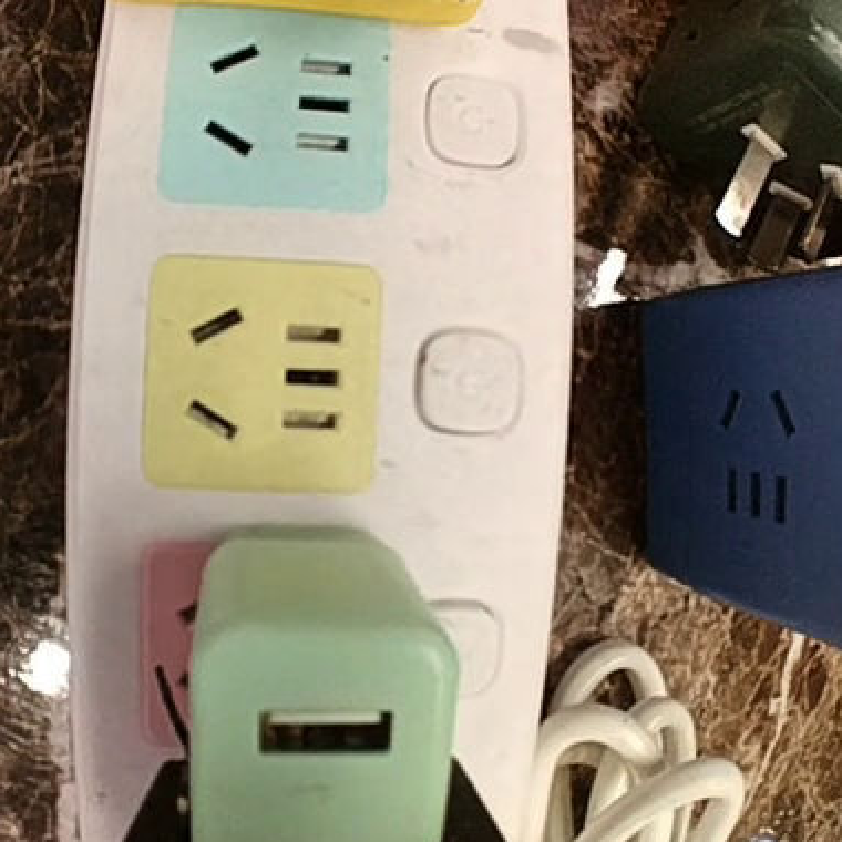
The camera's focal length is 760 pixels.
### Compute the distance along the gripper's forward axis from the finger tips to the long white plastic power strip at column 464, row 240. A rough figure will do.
0.05 metres

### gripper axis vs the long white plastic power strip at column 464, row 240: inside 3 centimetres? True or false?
false

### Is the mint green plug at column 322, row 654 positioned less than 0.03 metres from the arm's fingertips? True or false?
false

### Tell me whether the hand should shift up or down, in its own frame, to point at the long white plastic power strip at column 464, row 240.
up

